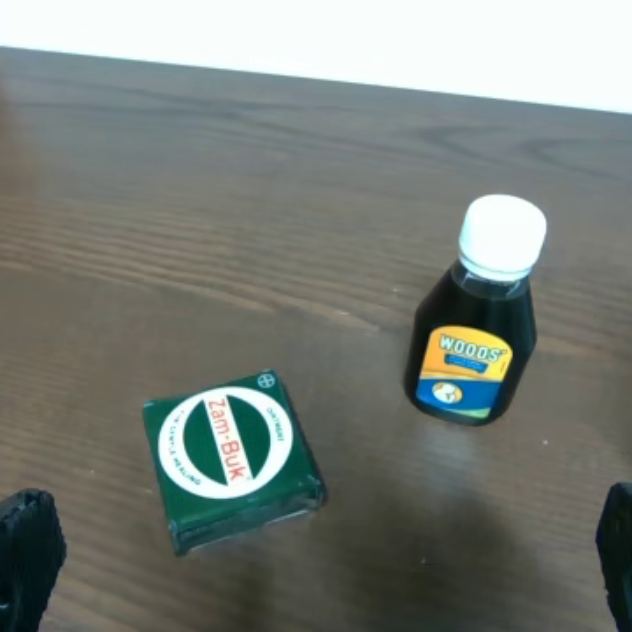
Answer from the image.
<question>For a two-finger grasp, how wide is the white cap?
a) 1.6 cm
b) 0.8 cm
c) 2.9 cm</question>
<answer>c) 2.9 cm</answer>
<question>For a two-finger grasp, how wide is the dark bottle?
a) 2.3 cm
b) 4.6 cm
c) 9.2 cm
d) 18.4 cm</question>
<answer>b) 4.6 cm</answer>
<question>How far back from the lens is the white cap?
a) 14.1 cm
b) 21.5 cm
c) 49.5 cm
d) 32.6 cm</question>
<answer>b) 21.5 cm</answer>
